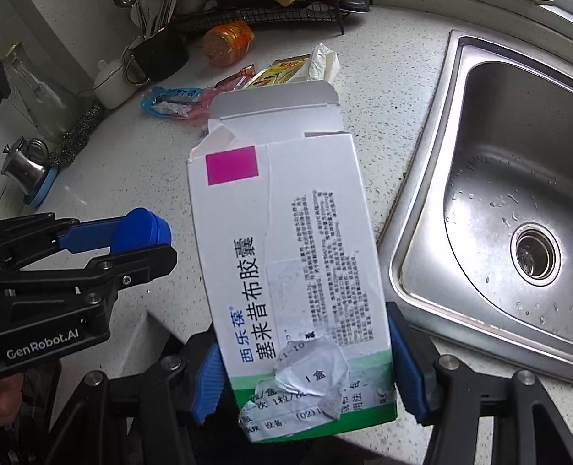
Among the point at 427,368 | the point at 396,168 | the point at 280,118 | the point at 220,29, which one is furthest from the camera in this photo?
the point at 220,29

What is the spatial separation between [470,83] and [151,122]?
434 millimetres

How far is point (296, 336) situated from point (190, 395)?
1.53 inches

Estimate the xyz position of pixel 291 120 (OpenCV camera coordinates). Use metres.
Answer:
(0.001, -0.039, 0.093)

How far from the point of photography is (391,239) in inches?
7.46

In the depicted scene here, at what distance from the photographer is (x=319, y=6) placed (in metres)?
0.302

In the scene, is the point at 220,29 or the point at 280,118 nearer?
the point at 280,118

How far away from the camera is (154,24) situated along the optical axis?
328 millimetres

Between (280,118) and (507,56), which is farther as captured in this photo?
(507,56)

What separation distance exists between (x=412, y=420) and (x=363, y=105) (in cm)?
27.5

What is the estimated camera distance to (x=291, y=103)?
0.095m

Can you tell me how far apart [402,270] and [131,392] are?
0.174 m

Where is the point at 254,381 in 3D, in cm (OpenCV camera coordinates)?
(-1.2, 5.1, 8.7)

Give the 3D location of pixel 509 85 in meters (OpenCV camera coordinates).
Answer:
(0.305, -0.208, 0.258)

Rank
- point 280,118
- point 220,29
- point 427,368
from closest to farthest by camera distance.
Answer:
point 427,368
point 280,118
point 220,29

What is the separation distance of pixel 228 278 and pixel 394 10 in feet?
1.586

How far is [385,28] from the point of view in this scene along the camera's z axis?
0.999ft

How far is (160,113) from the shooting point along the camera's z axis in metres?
0.339

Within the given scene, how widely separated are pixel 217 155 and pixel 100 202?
1.049 ft

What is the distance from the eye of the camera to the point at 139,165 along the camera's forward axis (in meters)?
0.312

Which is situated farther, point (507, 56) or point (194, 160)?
point (507, 56)

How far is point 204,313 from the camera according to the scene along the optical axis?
0.692 feet

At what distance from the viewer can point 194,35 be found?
44.3 cm
